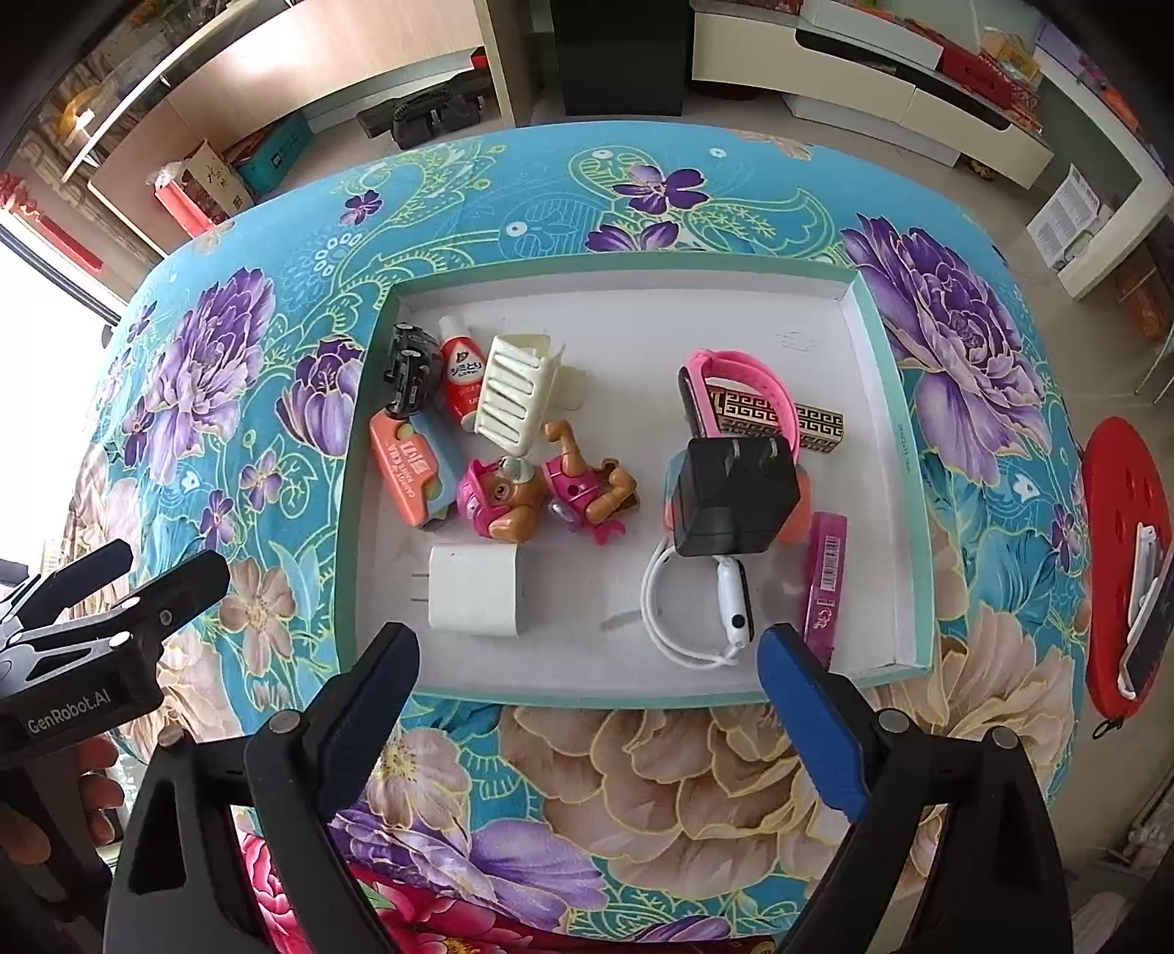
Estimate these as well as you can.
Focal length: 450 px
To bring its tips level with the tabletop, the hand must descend three inches.
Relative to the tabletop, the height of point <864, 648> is zero inches.
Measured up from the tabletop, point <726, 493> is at three inches.
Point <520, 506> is one inch above the tabletop.
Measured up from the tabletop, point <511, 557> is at one inch.
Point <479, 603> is one inch above the tabletop.
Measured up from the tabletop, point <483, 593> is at one inch.
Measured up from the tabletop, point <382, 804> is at zero inches.
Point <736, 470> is three inches above the tabletop.
